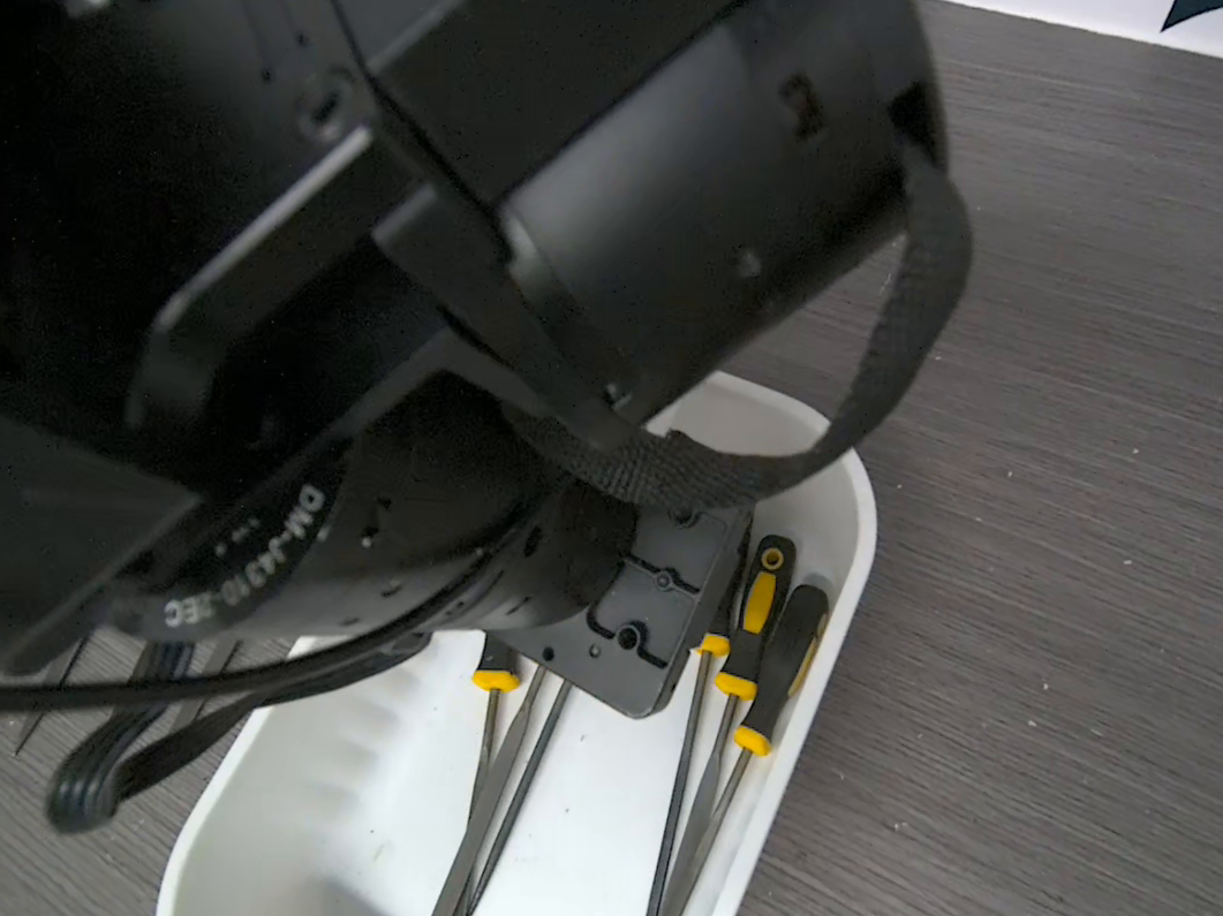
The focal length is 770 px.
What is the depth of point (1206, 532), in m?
0.296
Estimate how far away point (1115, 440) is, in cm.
31.6
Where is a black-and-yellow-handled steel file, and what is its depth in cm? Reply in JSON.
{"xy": [776, 552], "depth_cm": 29.4}
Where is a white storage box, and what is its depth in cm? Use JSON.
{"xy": [315, 850], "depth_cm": 27.9}
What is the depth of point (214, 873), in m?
0.241
